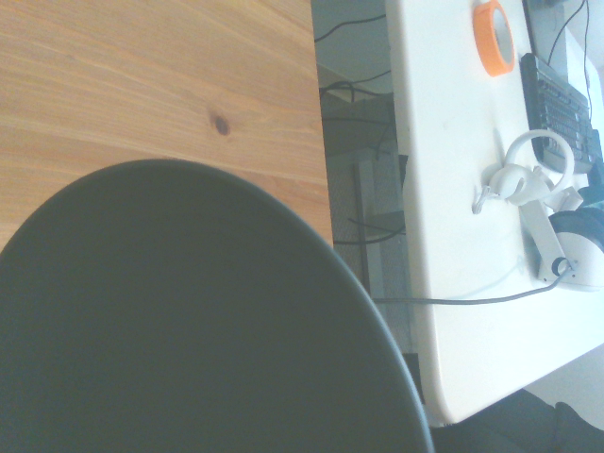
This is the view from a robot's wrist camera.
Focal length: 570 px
Depth estimate for the orange tape roll near column 490, row 37, please. No need to be exact. Don't use digits.
thirty-one inches
Depth of pixel column 567, row 127 from the viewer? No need to be exact. Don't use digits.
forty-one inches
I'm trying to figure out if pixel column 30, row 137 or pixel column 503, row 294 is closer to the camera. Which?
pixel column 30, row 137
Quick one: depth of pixel column 25, row 71? No need to be exact. Don't use digits.
eleven inches
what is distance of pixel column 472, row 139 to the camera
No need to be exact. Don't use digits.
twenty-nine inches
Distance of pixel column 449, row 262 relative to the orange tape roll near column 490, row 37? No need to be exact. Don't use digits.
fourteen inches
